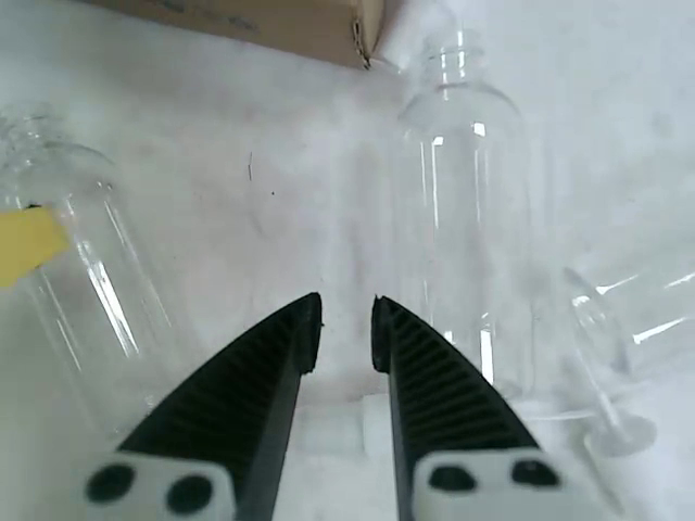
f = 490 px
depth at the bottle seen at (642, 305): 177 millimeters.
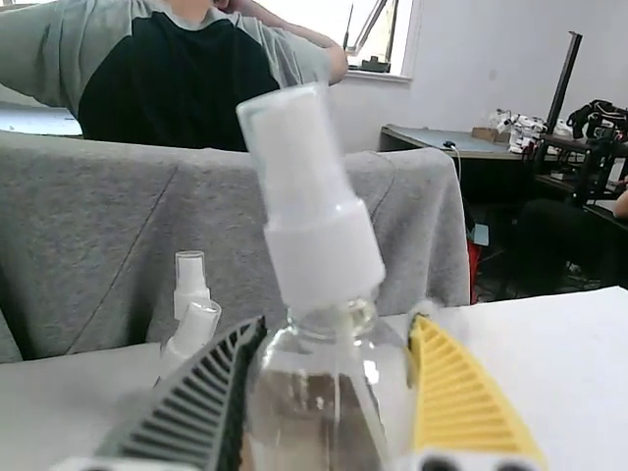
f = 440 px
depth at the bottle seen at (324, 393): 96 millimeters.
